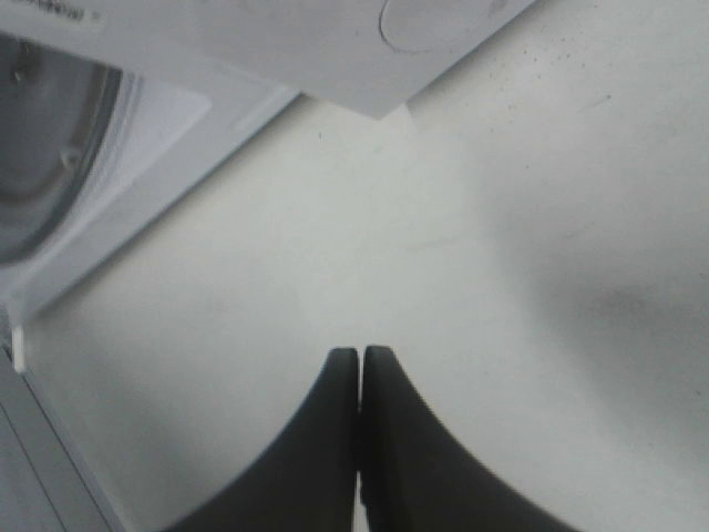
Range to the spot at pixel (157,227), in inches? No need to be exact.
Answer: Looks like 12 inches.
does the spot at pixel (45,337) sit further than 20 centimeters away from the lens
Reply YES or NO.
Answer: YES.
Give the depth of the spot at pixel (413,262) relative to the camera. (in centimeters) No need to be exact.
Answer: Roughly 21 centimeters from the viewpoint.
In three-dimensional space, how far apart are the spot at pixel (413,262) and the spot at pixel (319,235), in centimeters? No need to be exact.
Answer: It's about 5 centimeters.
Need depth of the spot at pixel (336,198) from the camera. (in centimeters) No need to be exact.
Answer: It's 23 centimeters away.
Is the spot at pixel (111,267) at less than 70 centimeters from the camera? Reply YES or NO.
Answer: YES.
